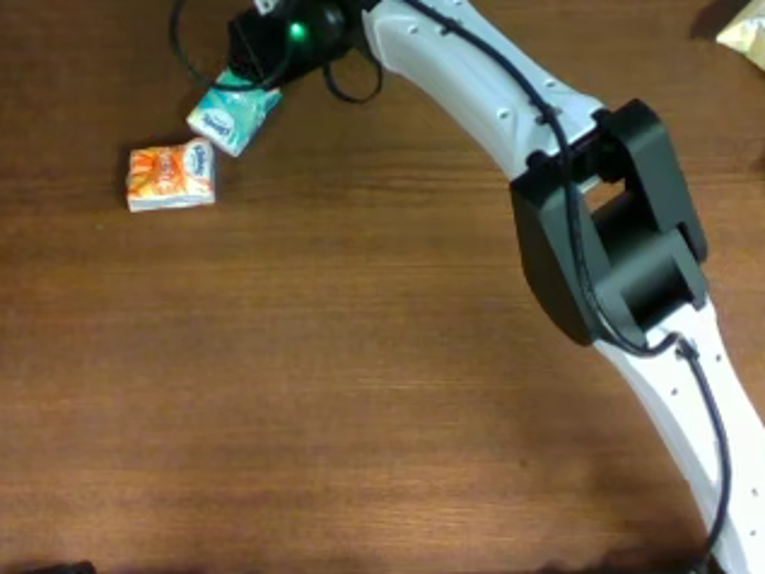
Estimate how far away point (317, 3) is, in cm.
73.5
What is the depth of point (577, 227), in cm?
59.6
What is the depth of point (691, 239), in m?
0.635
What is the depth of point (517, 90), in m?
0.636
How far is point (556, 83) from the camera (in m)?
0.636
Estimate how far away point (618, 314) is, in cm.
62.1
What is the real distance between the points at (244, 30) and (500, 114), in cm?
30.2
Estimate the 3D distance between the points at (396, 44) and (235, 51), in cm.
27.1
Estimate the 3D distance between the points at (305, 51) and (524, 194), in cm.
32.1
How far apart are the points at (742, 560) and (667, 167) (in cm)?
25.9
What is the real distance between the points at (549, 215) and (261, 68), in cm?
34.8
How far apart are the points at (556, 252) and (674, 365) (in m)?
0.113
